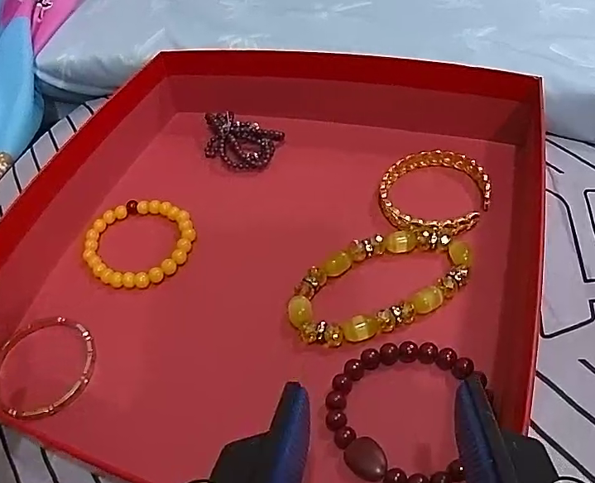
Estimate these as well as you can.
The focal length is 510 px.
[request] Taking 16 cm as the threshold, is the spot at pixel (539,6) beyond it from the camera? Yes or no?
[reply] yes
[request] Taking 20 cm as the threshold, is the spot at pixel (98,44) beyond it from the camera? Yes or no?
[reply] yes
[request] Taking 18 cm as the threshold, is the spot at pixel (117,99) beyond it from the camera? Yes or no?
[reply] yes
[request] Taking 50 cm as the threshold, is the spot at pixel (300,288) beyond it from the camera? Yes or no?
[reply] no
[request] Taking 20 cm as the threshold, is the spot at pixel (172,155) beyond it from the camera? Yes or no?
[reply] yes
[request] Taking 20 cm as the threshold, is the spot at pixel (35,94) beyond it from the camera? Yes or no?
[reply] yes
